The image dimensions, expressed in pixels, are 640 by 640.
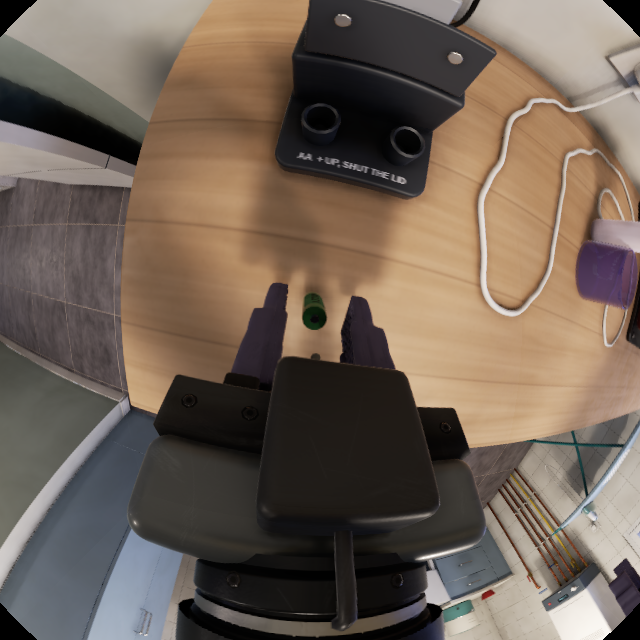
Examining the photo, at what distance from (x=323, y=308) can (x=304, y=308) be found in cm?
1.1

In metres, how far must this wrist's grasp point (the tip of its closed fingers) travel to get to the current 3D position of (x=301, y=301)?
0.04

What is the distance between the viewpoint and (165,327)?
191 millimetres

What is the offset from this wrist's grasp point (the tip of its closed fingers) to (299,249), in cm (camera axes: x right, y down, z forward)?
(-1.2, -4.4, 2.3)

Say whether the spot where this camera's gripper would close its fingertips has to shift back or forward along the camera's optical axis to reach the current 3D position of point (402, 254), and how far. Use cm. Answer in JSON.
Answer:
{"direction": "forward", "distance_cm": 2.8}

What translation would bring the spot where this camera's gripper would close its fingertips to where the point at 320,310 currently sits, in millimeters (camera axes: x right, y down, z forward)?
(3, 2, -13)

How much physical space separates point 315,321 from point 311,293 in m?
0.04

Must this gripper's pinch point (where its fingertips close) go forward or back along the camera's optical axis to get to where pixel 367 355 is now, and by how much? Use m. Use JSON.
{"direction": "back", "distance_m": 0.048}

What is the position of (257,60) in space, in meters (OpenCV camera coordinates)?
(-0.052, -0.216, 0.131)

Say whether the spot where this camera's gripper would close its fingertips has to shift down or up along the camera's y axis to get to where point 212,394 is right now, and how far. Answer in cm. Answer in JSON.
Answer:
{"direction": "down", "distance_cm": 2.8}

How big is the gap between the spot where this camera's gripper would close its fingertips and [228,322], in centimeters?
7.8

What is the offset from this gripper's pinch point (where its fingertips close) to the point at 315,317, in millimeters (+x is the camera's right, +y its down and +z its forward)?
(0, 6, -14)

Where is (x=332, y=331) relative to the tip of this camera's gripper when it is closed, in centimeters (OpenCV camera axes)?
(1.2, 1.6, 4.2)

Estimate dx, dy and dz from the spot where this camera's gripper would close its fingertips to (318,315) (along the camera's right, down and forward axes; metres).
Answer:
(0.002, 0.004, -0.013)

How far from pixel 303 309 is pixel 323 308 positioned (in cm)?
1.2

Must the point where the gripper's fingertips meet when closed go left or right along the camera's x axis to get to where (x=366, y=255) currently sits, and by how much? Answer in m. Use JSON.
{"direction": "right", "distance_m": 0.037}

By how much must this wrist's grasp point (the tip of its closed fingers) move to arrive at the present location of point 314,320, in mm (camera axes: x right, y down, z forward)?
(-1, 7, -14)

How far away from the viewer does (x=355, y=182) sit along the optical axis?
16.0 cm

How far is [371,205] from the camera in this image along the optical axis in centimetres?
17.5

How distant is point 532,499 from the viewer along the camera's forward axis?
1.32 metres
